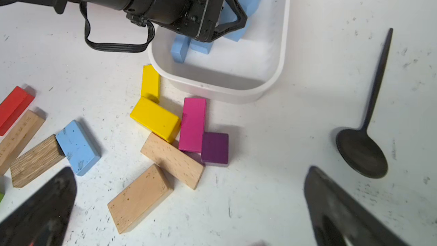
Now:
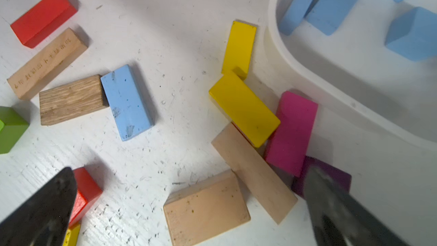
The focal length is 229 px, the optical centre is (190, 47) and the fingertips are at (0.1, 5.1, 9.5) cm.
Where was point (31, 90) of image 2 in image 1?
[3, 165]
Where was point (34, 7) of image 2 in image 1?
[0, 104]
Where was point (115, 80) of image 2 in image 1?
[66, 133]
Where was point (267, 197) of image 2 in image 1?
[182, 173]
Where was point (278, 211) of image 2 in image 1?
[192, 180]
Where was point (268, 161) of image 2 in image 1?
[180, 148]
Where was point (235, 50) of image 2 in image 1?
[146, 83]
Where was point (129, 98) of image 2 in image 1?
[77, 142]
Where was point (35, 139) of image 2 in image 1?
[10, 203]
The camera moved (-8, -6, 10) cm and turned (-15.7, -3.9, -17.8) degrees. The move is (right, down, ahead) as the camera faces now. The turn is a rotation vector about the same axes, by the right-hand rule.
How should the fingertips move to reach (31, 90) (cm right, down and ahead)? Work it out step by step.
Same point in image 1: (3, 165)
Lens distortion: small, but non-square pixels can throw off triangulation
Estimated depth ≈ 22.4 cm
Right of the camera ≈ -15.6 cm
Down from the camera ≈ 3.9 cm
Offset = (right, down, depth) - fingertips = (-15.6, 3.9, 22.4) - (0.1, 5.1, 9.5) = (-15.7, -1.2, 12.9) cm
Between the fingers? no
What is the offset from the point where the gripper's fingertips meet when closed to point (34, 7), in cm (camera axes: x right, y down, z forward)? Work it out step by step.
Same point in image 1: (0, 104)
Lens distortion: small, but non-square pixels can throw off triangulation
Estimated depth ≈ 24.6 cm
Right of the camera ≈ -16.8 cm
Down from the camera ≈ -4.0 cm
Offset = (right, down, depth) - fingertips = (-16.8, -4.0, 24.6) - (0.1, 5.1, 9.5) = (-16.9, -9.1, 15.1) cm
Between the fingers? no
